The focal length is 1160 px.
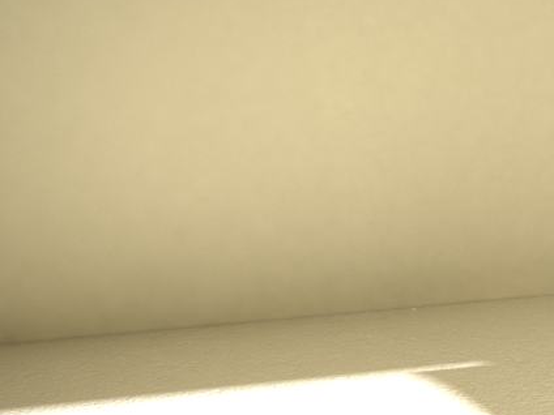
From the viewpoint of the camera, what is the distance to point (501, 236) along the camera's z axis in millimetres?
5748

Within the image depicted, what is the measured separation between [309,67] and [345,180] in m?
0.58

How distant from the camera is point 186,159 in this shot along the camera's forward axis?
18.6 ft

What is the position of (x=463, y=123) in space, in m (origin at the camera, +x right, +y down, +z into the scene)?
(0.92, -0.42, 5.68)

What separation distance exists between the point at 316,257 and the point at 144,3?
1.46 m

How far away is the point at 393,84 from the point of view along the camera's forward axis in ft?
18.6

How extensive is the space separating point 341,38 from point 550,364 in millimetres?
2011

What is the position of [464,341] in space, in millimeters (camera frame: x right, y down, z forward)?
(811, 581, 4956)

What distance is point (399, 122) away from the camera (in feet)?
18.6

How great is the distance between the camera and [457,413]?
3.91 meters

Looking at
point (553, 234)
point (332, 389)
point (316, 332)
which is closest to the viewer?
point (332, 389)

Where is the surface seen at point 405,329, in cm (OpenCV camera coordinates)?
(59, 56, 529)

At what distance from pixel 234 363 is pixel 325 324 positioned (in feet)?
2.51

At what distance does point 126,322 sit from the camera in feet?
18.8

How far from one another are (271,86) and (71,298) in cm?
141

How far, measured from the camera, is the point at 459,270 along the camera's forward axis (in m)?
5.76

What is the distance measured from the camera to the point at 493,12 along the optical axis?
563 cm

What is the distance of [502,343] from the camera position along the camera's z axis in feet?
15.9

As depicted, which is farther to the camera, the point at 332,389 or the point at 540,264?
the point at 540,264

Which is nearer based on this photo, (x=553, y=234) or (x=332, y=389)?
(x=332, y=389)

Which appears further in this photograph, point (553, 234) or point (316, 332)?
point (553, 234)

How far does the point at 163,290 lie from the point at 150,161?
632 millimetres

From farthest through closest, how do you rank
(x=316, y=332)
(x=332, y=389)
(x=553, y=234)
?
1. (x=553, y=234)
2. (x=316, y=332)
3. (x=332, y=389)
